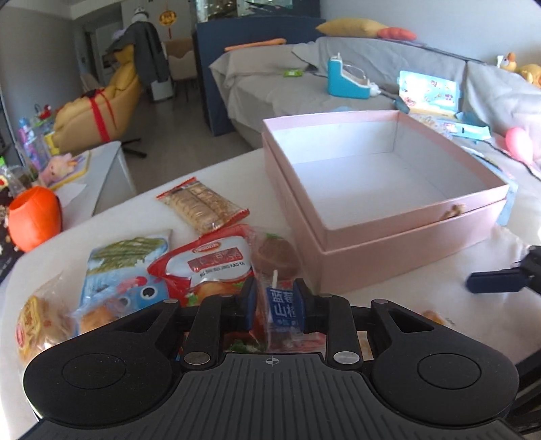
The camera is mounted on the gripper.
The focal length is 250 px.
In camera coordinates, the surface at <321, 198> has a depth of 26.4 centimetres.
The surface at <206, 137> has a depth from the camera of 184.4 centimetres.
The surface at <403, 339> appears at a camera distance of 6.4 centimetres.
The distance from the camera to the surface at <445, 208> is 15.0 centimetres.
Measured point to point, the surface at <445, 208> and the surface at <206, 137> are 192.2 centimetres apart.
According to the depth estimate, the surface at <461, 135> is 58.8 centimetres from the camera.
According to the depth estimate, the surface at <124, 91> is 129.5 centimetres from the camera.
